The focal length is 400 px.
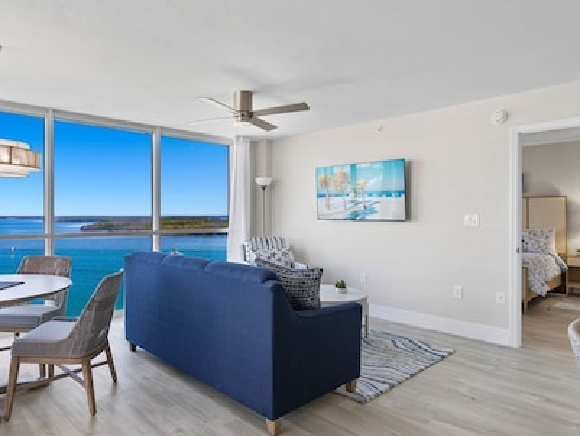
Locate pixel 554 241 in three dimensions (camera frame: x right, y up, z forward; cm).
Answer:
(411, -38, 693)

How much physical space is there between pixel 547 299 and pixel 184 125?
578cm

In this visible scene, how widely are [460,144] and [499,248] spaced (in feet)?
3.69

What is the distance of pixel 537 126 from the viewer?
13.0ft

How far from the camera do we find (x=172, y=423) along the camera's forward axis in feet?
7.59

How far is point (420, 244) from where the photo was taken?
4.75 metres

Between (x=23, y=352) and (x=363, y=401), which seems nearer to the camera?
(x=23, y=352)

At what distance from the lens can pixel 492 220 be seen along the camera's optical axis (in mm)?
4234

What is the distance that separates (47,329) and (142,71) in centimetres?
203

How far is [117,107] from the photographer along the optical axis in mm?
4101

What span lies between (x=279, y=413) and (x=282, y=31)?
89.2 inches

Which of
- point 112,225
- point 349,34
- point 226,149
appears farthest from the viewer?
point 226,149

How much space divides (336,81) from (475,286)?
8.21 ft

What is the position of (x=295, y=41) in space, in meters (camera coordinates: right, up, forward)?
(0.02, 1.15, 2.68)

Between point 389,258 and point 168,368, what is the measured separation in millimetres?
2935

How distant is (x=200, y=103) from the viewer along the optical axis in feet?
13.3

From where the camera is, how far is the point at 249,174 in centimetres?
594

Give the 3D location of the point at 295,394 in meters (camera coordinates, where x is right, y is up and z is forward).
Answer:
(0.02, -1.04, 2.36)

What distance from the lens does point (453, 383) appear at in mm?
3153

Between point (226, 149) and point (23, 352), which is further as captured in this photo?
point (226, 149)

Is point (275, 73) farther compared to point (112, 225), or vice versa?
point (112, 225)

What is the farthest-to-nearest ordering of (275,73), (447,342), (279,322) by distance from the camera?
1. (447,342)
2. (275,73)
3. (279,322)

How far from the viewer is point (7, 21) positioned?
218cm
